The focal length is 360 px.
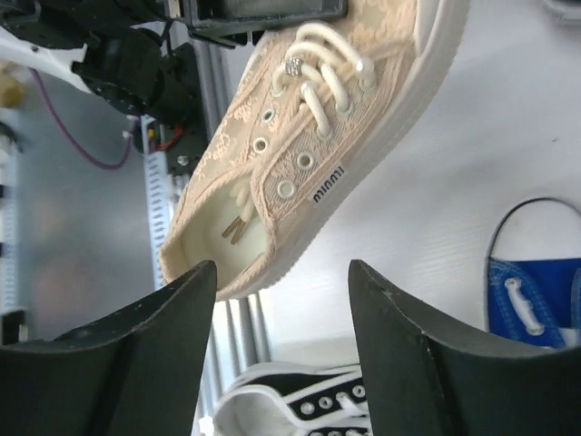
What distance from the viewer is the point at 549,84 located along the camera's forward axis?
31.6cm

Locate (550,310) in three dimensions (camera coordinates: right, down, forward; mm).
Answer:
(188, 65, 254)

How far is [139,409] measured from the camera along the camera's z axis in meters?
0.076

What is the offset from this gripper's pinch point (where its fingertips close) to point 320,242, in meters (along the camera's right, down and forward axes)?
(0.037, 0.004, 0.244)

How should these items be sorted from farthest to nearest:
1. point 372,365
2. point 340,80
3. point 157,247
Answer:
point 157,247, point 340,80, point 372,365

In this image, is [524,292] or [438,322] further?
[524,292]

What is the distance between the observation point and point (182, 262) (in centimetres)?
19.9

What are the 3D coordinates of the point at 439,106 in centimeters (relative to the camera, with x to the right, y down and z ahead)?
(15.1, -11.5, 35.7)

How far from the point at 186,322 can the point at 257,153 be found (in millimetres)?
100

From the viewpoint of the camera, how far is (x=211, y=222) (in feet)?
0.672

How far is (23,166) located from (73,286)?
0.995ft

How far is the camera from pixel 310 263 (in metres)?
0.395

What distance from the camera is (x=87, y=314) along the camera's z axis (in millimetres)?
543

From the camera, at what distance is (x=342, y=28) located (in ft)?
0.598

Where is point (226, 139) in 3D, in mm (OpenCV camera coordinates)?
(-36, -46, 202)

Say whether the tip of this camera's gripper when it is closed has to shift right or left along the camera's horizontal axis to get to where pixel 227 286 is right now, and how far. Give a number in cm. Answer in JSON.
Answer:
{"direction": "left", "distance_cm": 3.1}

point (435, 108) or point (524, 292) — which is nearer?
point (524, 292)

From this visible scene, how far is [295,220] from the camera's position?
180mm

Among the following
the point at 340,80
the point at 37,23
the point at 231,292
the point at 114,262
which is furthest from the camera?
the point at 114,262

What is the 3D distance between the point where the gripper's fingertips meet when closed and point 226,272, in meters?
0.068

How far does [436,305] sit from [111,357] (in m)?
0.320

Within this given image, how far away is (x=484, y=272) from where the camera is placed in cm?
29.3

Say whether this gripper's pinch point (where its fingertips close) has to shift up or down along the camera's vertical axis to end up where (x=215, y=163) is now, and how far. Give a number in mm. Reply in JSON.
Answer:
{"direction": "up", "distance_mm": 53}

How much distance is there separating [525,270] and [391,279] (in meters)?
0.117

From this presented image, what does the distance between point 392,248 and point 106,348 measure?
0.323 meters

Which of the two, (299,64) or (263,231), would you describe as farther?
(263,231)

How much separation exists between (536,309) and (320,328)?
0.646ft
